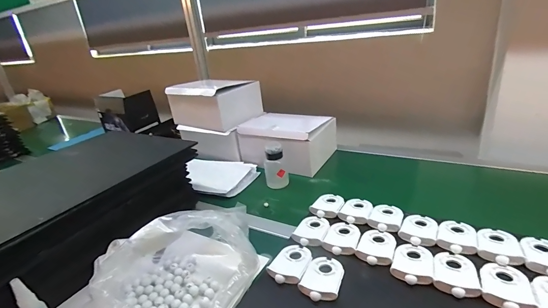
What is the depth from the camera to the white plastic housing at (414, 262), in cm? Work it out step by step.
Edges: (390, 267), (433, 267)
True size parallel to the image plane ~ 7.0 cm
Apparent size = 433 - 390 = 43 px
Focal length ~ 300 px
Distance from the camera = focal length * true size / apparent size = 300 * 7.0 / 43 = 48.8 cm
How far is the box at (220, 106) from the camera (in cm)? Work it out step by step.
Edges: (169, 105), (262, 105)
True size parallel to the image plane ~ 32.5 cm
Apparent size = 262 - 169 = 93 px
Distance from the camera = focal length * true size / apparent size = 300 * 32.5 / 93 = 104.8 cm
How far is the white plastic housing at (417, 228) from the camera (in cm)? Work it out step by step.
Edges: (397, 231), (437, 231)
True size parallel to the image plane ~ 7.3 cm
Apparent size = 437 - 397 = 40 px
Distance from the camera = focal length * true size / apparent size = 300 * 7.3 / 40 = 54.8 cm
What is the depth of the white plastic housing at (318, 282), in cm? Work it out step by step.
Edges: (298, 283), (341, 283)
True size parallel to the image plane ~ 6.9 cm
Apparent size = 341 - 298 = 43 px
Distance from the camera = focal length * true size / apparent size = 300 * 6.9 / 43 = 48.1 cm
